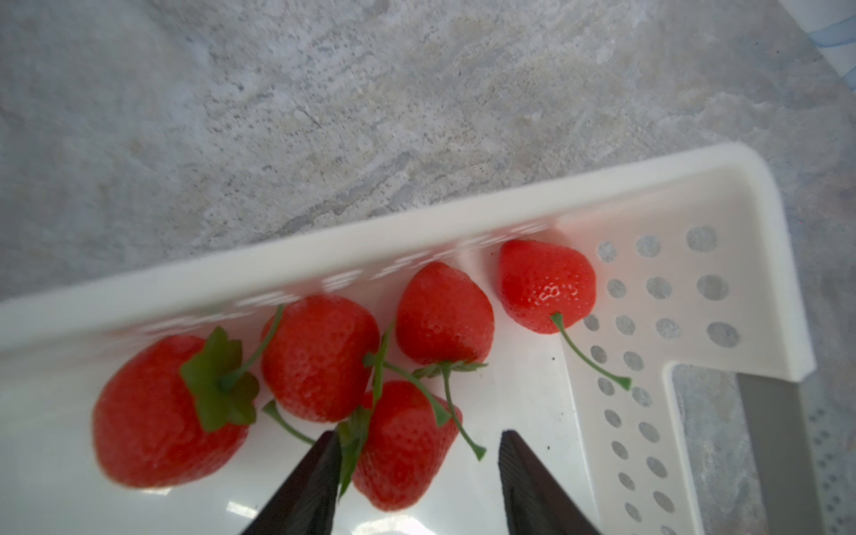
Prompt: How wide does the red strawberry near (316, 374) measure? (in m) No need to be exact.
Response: 0.03

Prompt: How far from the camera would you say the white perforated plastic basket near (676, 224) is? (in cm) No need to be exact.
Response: 10

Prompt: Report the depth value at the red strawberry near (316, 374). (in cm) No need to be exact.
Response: 9

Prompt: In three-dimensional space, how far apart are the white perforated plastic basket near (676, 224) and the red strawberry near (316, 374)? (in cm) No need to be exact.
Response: 12

